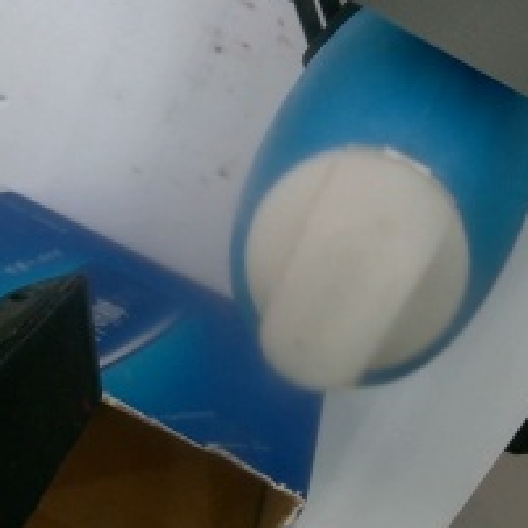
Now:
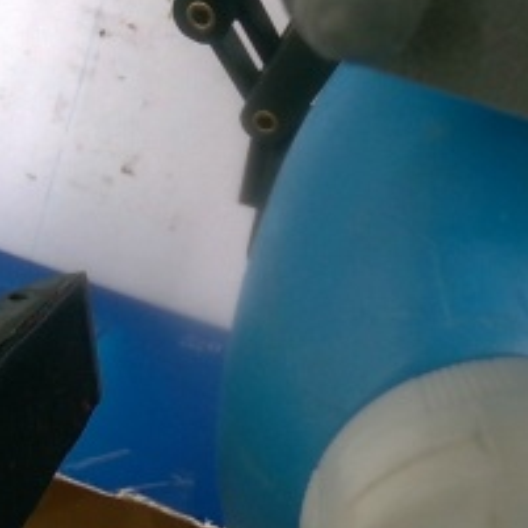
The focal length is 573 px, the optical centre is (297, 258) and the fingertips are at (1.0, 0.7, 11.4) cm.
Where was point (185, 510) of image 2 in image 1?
[263, 471]
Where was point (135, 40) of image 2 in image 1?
[246, 58]
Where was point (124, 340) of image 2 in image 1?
[202, 326]
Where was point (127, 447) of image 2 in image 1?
[212, 410]
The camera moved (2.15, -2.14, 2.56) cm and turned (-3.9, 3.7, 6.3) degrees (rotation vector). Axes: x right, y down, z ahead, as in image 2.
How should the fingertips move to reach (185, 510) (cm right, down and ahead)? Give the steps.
Same point in image 1: (263, 471)
Lens distortion: small
With the camera's turn undone = (263, 471) rotated by (3.9, -3.7, -6.3) degrees = (248, 433)
Shift in y = 433 - 510 = -77 px
Pixels from centre = 433 - 258 = 175 px
Depth = (focal length × move down - pixels from centre × move ahead) / shift = (573 × (-2.14) - 175 × 2.56) / (-77) = (-1226.22 - 448) / (-77) = -1674.22 / (-77) = 21.7 cm
Right of the camera = (x - centre x) × depth / focal length = (185 - 297) × 21.7 / 573 = -4.2 cm
Down from the camera = (y - centre y) × depth / focal length = (510 - 258) × 21.7 / 573 = 9.5 cm
From the fingertips = (right, down, depth) - fingertips = (-4.2, 9.5, 21.7) - (1.0, 0.7, 11.4) = (-5.2, 8.8, 10.3) cm
Between the fingers? no
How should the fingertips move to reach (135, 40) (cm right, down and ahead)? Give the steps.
Same point in image 1: (246, 58)
Lens distortion: small
With the camera's turn undone = (246, 58) rotated by (3.9, -3.7, -6.3) degrees = (182, 20)
Shift in x = 182 - 135 = 47 px
Pixels from centre = 182 - 297 = -115 px
Depth = (focal length × move right - pixels from centre × move ahead) / shift = (573 × 2.15 - (-115) × 2.56) / 47 = (1231.95 - (-294.4)) / 47 = 1526.35 / 47 = 32.5 cm
Right of the camera = (x - centre x) × depth / focal length = (135 - 297) × 32.5 / 573 = -9.2 cm
Down from the camera = (y - centre y) × depth / focal length = (40 - 258) × 32.5 / 573 = -12.4 cm
From the fingertips = (right, down, depth) - fingertips = (-9.2, -12.4, 32.5) - (1.0, 0.7, 11.4) = (-10.2, -13.1, 21.1) cm
Between the fingers? no
